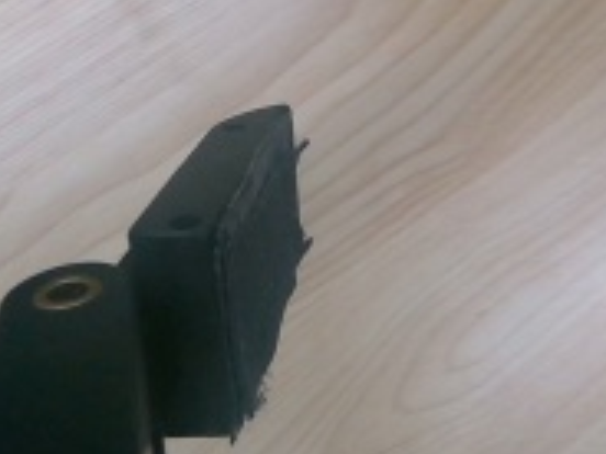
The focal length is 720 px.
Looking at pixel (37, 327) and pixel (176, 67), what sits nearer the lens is pixel (37, 327).
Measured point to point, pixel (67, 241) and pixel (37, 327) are 17.4 centimeters apart.
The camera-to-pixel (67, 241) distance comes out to 24.3 centimeters.
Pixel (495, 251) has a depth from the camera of 24.0 centimeters.
